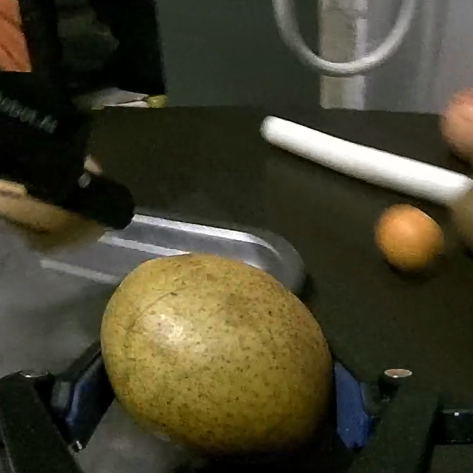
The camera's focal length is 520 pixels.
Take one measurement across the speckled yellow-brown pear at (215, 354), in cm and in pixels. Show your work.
True size ≈ 4.7 cm
Opposite edges: (215, 256), (215, 454)
Apparent size = 454 − 256 = 198 px
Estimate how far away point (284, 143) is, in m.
0.39
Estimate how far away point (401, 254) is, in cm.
25.3
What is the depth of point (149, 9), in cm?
155.4
